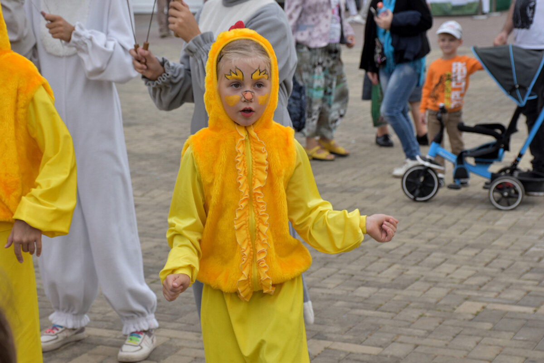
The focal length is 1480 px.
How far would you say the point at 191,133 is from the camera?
7.01m

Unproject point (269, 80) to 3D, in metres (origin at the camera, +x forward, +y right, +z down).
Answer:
(5.37, -0.01, -0.37)

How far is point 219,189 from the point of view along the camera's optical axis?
5.35 meters

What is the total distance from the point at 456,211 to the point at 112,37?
611 centimetres

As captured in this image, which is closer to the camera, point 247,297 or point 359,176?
point 247,297

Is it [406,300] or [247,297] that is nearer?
[247,297]

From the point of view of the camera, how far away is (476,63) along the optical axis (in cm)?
1399

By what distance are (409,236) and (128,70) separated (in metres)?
4.77

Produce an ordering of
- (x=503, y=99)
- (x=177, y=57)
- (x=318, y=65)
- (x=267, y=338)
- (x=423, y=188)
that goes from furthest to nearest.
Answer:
1. (x=177, y=57)
2. (x=503, y=99)
3. (x=318, y=65)
4. (x=423, y=188)
5. (x=267, y=338)

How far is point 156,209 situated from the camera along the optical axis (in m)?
13.7

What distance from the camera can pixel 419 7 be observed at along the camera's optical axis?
1487cm

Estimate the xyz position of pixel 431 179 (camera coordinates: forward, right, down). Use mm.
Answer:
(13547, 1466, -21)

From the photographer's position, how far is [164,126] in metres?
21.6

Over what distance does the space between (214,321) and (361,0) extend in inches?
1924

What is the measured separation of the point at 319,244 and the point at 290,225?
67.0 inches

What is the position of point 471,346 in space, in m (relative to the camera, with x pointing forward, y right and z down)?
(7.85, 1.06, 0.88)

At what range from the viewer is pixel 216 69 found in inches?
212

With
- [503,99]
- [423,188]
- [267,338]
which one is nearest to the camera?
[267,338]

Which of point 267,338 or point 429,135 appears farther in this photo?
point 429,135

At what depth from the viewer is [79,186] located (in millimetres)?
7621

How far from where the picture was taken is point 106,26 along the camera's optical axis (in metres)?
7.63

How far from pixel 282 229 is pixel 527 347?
2.73 meters

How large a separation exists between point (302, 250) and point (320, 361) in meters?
2.05
